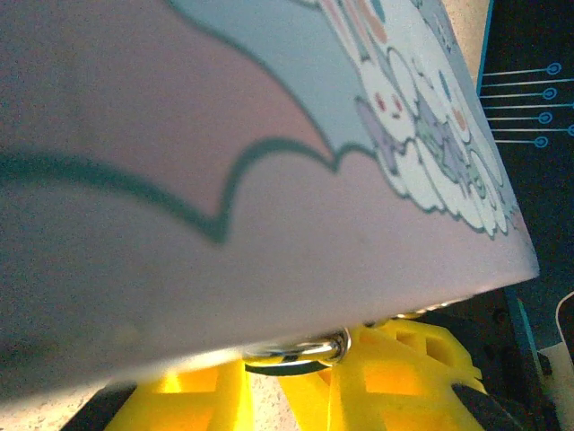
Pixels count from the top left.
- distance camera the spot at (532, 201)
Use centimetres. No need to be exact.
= 55
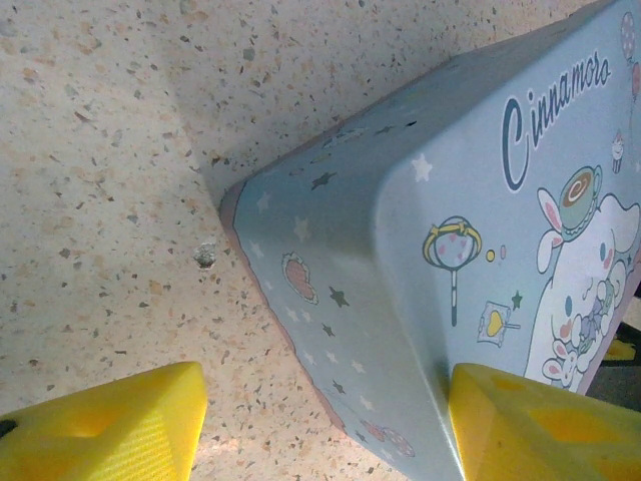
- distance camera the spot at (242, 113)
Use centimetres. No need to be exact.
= 13
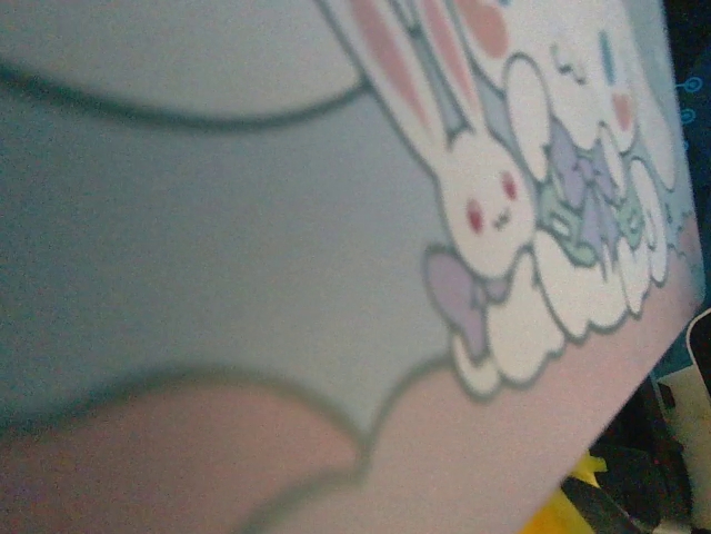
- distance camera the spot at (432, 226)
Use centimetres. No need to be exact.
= 6
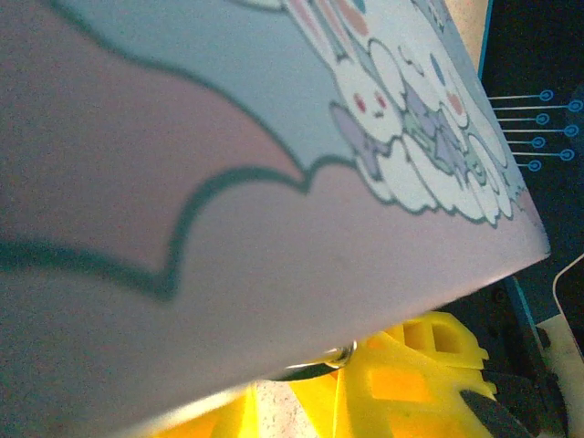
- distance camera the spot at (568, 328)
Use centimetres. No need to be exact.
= 13
